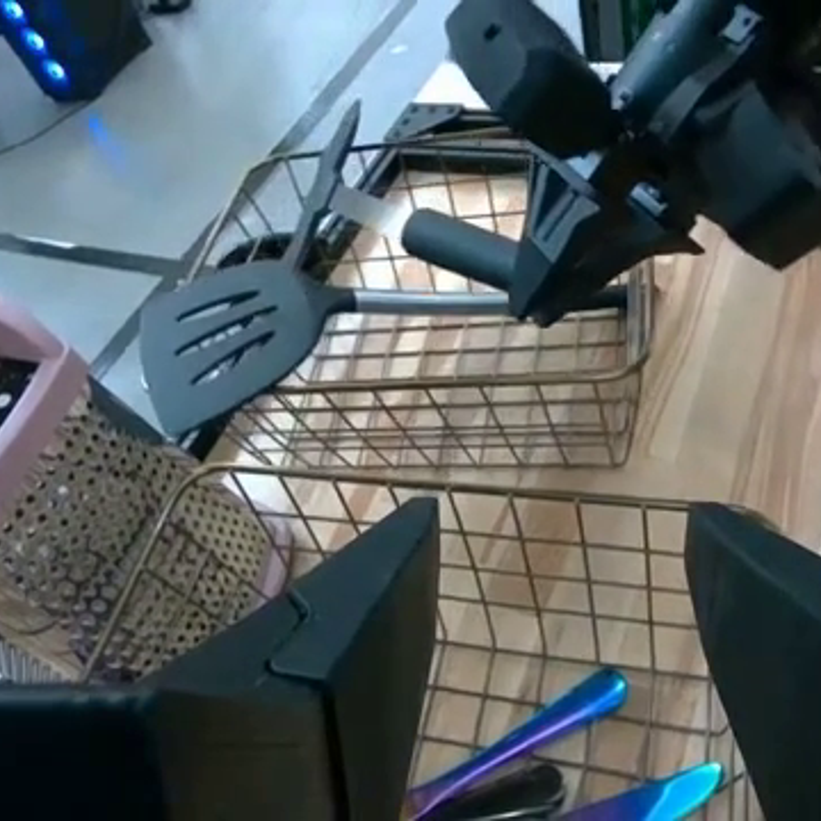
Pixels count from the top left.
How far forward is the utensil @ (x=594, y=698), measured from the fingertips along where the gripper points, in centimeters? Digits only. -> 20.6
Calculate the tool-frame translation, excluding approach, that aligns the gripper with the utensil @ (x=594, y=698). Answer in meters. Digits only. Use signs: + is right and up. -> (0.039, -0.207)
